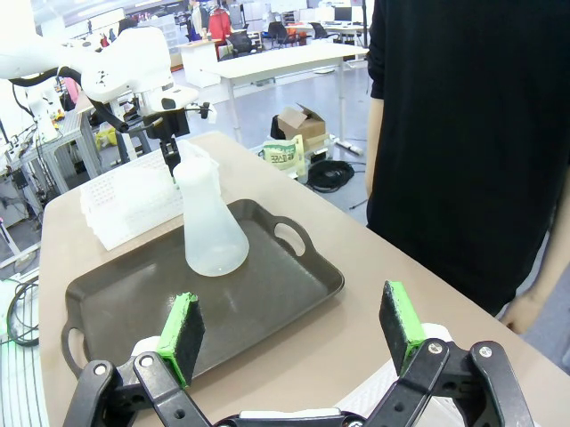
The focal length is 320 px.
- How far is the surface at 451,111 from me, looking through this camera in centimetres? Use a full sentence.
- From the viewpoint of this photo, the surface at 451,111 is 38.8 cm away.
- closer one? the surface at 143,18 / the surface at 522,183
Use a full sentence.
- Of the surface at 143,18 and the surface at 522,183, nearest the camera position is the surface at 522,183.
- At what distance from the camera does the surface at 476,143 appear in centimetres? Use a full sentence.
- The camera is separated from the surface at 476,143 by 37.8 cm.
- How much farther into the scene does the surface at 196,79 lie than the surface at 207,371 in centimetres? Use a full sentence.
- Subtracting the depth of the surface at 207,371 from that of the surface at 196,79 gives 485.0 cm.
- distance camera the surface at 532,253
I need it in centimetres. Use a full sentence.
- The surface at 532,253 appears at a camera distance of 41.1 cm.
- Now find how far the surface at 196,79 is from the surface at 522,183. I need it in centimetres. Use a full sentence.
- The vector from the surface at 522,183 to the surface at 196,79 has a length of 576.8 cm.
